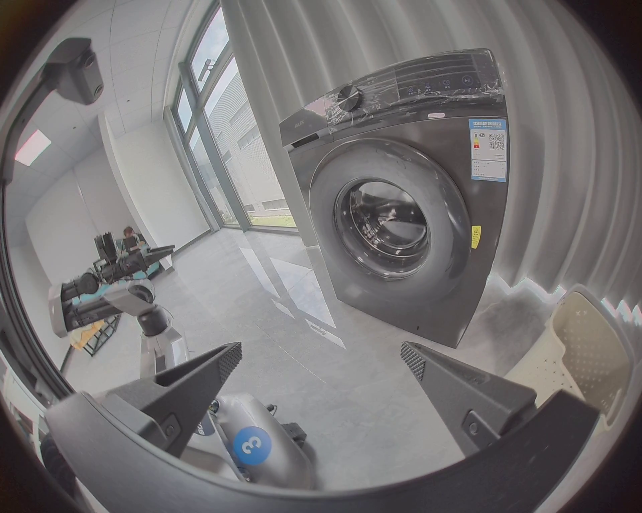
How far does the camera sit from pixel (409, 147)?

0.3 meters

How far does the camera sit from the washer near (401, 214)?

0.5 meters

How far does the camera sit from pixel (188, 314)?

1.2 meters

How far does the camera sit from pixel (270, 222)?

2.3 meters

How far does the camera sit from pixel (196, 147)?

2.4 meters

How far does the camera sit from pixel (260, 342)?

0.8 meters

Measure the washer near (401, 214) to pixel (196, 147), straight line.

3.7 meters

Depth of pixel (200, 149) from the viewer?

2.4 meters

